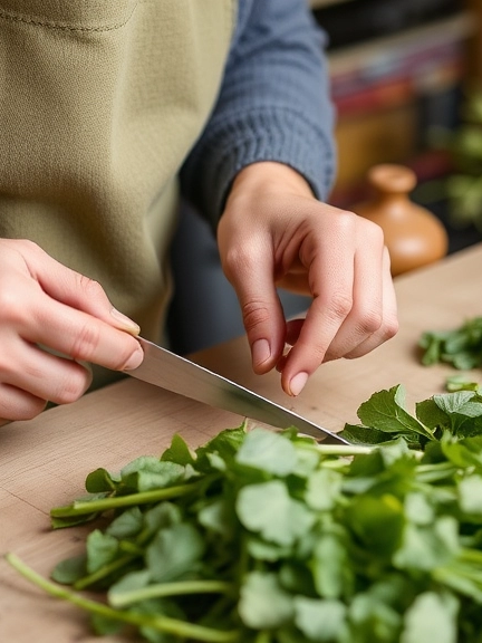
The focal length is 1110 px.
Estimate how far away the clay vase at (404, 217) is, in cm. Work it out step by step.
Edge pixels: (372, 167), (426, 266)
Real span ≈ 13.4 cm
Span in the image = √((426 − 372)² + (266 − 167)²) = 113 px
Distance from the camera = focal length × real span / span in the image = 1110 × 13.4 / 113 = 131.6 cm
